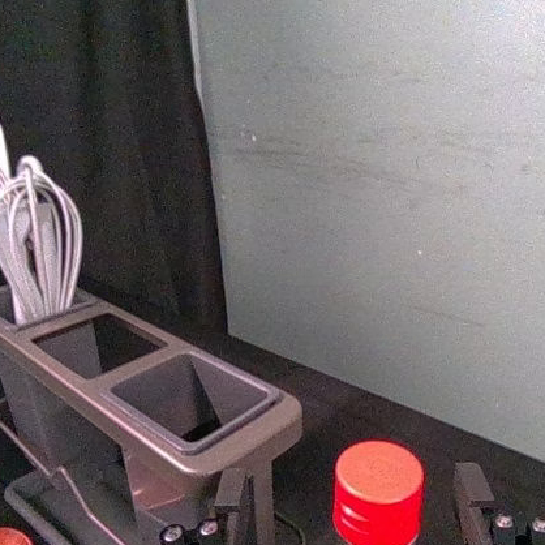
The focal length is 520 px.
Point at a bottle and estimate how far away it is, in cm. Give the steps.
Position in the image: (378, 477)
Edges: (333, 513), (419, 519)
Apparent span = sqrt((419 - 333)^2 + (519 - 513)^2) = 86 px
Physical span: about 2.9 cm
Distance = focal length * physical span / apparent span = 520 * 2.9 / 86 = 17.5 cm
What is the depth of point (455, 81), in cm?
66.8
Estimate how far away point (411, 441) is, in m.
0.454
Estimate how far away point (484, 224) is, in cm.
71.0
